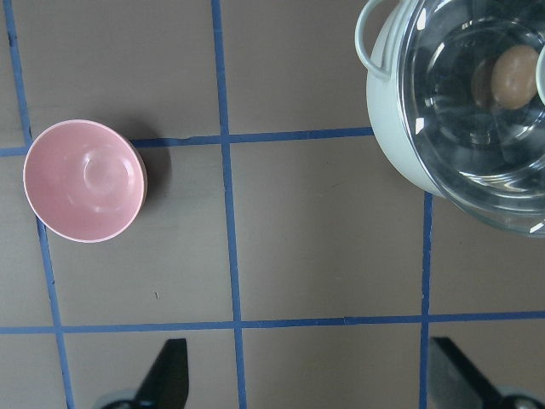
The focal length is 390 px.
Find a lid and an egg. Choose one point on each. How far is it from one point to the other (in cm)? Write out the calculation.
Lid: at (473, 106), depth ≈ 40.9 cm
Egg: at (513, 85), depth ≈ 37.2 cm
Difference in the image plane ≈ 2.3 cm
Depth difference = 40.9 − 37.2 = 3.7 cm
Distance = √(difference in the image plane² + depth difference²) = √(2.3² + 3.7²) = 4.4 cm
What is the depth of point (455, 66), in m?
0.408
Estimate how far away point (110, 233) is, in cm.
44.0
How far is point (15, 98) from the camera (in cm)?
47.0
